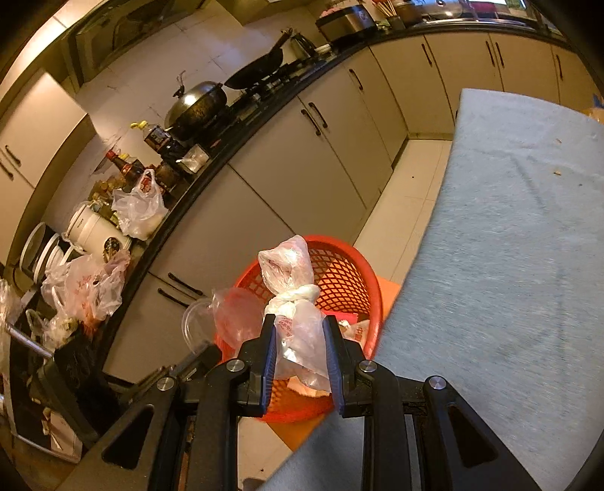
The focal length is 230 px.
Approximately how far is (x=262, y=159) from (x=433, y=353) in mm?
706

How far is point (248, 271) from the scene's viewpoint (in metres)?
0.294

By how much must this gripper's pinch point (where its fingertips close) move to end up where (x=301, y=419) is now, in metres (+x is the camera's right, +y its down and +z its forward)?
(0.002, 0.093, 0.025)

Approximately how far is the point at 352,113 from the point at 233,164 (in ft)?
2.134

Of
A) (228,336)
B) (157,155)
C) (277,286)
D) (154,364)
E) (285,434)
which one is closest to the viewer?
(277,286)

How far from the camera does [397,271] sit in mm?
959

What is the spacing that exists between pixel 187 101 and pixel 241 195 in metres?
0.460

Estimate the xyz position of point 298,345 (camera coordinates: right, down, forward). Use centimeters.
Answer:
(0.0, 4.5, 11.7)

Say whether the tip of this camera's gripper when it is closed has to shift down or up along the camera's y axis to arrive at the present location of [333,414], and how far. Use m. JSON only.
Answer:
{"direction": "down", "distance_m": 0.081}

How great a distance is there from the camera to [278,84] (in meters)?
0.790

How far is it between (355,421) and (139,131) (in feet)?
4.006

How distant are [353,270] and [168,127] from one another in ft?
2.818

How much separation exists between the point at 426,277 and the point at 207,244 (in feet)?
1.980

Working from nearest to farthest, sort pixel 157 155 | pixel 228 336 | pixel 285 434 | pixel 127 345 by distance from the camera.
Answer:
pixel 228 336, pixel 285 434, pixel 127 345, pixel 157 155

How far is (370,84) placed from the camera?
920 mm

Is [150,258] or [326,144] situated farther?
[326,144]

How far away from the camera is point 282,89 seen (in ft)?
2.266

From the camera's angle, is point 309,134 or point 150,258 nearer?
point 150,258

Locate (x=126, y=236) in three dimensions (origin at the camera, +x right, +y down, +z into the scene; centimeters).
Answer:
(-63.1, -8.7, 67.7)

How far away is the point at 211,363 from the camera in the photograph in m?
0.166

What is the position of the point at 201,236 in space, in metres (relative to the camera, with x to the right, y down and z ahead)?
(-0.278, -0.069, 0.620)

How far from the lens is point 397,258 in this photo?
990 mm

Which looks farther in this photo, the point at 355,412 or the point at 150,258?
the point at 150,258

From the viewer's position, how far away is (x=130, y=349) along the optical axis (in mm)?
531

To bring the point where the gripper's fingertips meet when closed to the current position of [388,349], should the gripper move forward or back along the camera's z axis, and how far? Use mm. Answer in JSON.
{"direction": "forward", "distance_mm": 24}

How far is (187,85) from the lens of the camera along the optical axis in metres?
0.817

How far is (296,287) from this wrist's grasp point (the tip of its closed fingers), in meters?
0.024
